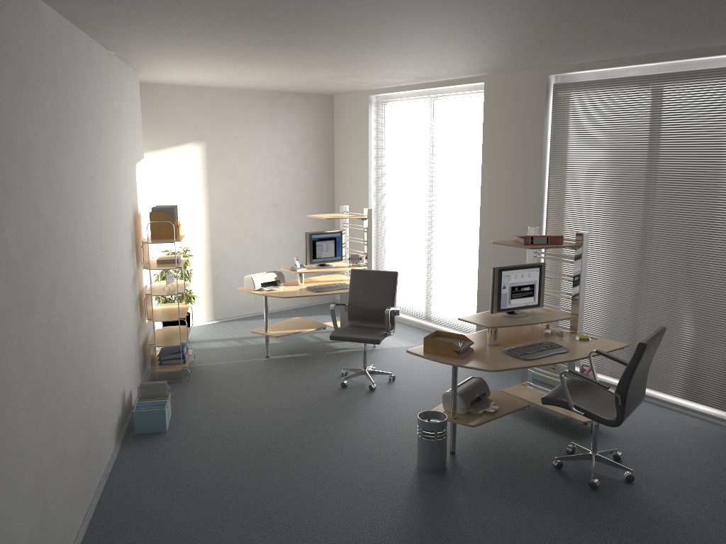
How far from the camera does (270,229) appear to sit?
28.1 feet

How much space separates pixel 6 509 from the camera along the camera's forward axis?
2.61m

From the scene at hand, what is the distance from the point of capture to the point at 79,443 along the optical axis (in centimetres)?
375

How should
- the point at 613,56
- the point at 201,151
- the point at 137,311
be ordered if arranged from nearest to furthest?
the point at 613,56 → the point at 137,311 → the point at 201,151

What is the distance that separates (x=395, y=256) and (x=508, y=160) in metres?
2.42

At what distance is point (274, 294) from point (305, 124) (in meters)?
3.08

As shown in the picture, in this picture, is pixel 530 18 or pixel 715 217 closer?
pixel 530 18

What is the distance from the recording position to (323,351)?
7039 millimetres

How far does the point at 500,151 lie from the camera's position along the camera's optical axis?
6634 mm

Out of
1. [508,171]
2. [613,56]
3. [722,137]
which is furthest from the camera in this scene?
[508,171]

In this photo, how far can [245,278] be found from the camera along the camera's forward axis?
681 centimetres

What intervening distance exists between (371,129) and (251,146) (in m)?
1.60

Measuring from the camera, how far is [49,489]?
318cm

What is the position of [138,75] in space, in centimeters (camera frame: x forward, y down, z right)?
(645, -202, -230)

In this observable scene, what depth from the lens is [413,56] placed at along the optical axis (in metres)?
5.30

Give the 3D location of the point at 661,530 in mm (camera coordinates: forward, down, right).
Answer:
(3707, 1528, 1762)

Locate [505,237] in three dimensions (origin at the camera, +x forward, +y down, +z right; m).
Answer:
(6.72, -0.37, 1.53)

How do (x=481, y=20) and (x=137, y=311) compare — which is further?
(x=137, y=311)

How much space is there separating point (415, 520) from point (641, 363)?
1.73 metres

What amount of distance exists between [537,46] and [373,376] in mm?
3361

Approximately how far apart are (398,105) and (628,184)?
3424 millimetres

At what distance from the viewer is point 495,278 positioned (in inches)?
194

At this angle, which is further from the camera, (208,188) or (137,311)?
(208,188)
